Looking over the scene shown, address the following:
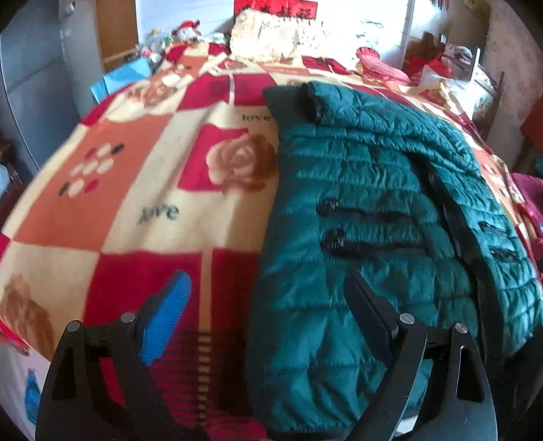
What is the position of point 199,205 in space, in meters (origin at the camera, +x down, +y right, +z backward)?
(-0.017, -0.080, -0.232)

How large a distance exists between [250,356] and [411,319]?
0.102 m

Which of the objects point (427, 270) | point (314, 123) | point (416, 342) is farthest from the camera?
point (314, 123)

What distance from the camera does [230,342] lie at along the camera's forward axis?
0.488 ft

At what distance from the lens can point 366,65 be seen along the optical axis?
34.90 inches

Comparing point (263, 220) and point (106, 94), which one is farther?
point (106, 94)

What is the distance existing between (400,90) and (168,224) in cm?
116.4

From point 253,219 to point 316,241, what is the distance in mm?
77

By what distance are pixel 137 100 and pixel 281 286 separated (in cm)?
57.8

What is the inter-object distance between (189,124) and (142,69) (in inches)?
29.77

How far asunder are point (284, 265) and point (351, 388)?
0.340ft

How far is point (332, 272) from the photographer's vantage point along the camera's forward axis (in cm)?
15.8

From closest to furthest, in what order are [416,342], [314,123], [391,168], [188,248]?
[416,342], [188,248], [391,168], [314,123]

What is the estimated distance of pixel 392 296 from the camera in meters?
0.142

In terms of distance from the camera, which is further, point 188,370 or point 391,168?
point 391,168

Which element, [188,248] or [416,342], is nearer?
[416,342]

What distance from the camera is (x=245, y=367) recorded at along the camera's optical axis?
0.119 meters

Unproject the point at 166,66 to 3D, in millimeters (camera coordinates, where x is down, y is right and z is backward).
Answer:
(-702, -475, -712)

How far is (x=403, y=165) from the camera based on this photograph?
26.0 cm

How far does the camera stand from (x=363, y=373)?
0.105 metres

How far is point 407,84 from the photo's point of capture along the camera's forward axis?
81.6cm

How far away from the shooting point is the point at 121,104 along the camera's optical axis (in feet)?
1.326

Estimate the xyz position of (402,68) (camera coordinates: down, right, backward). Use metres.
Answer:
(-1.061, 0.923, -1.012)
